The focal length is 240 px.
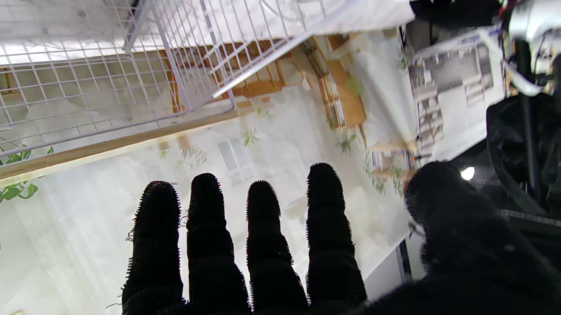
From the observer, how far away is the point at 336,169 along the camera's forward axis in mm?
1055

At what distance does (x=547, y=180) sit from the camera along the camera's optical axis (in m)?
0.78

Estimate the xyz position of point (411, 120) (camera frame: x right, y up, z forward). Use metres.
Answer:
(0.825, 0.232, 1.429)

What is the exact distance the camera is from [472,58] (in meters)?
2.75

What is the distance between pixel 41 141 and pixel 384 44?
4.848ft

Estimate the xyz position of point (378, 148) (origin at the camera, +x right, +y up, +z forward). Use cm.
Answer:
(56.0, 6.0, 129.0)

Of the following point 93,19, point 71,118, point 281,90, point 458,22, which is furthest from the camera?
point 281,90

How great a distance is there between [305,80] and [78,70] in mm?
765

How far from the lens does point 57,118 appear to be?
1.820ft

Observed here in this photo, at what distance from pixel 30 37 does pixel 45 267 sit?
490 millimetres

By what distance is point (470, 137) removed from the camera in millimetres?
2742

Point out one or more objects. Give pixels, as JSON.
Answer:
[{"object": "mesh", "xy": [87, 66]}]

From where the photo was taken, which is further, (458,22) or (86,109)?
(86,109)

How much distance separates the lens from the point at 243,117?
2.671 ft

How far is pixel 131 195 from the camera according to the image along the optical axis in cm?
61.5

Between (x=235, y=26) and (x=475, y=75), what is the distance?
3426mm

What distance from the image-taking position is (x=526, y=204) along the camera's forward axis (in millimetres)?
824

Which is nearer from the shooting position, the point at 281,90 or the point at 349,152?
the point at 281,90
